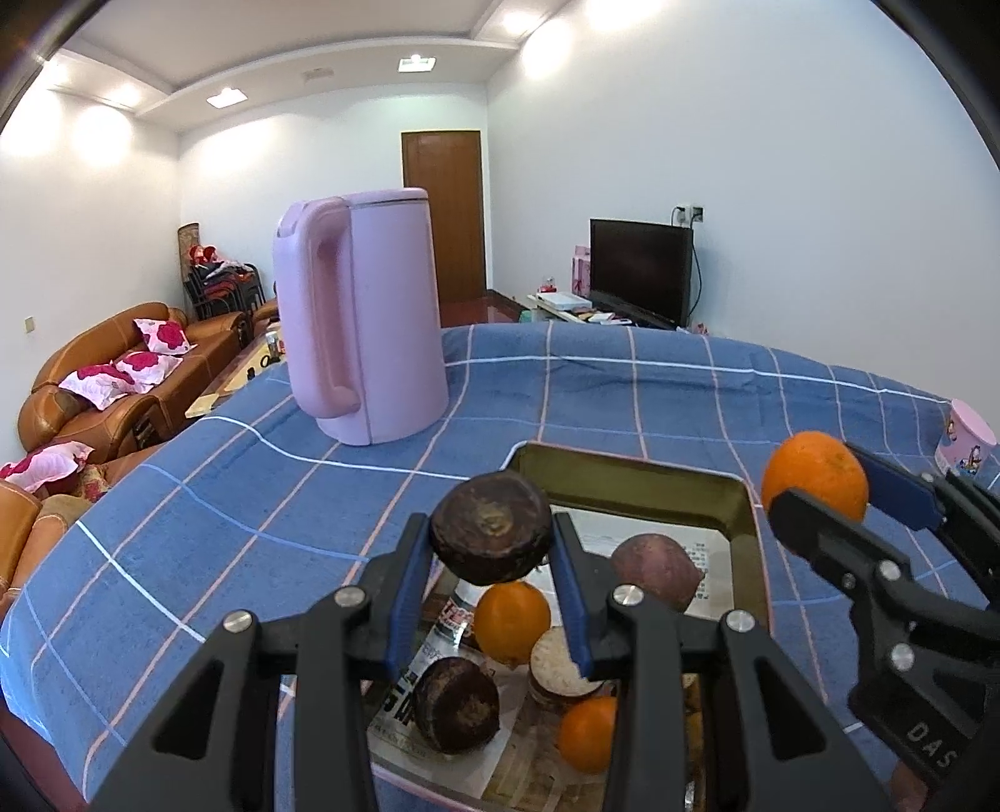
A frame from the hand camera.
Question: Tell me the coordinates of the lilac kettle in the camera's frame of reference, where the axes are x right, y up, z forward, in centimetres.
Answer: [-10.1, 12.5, 25.0]

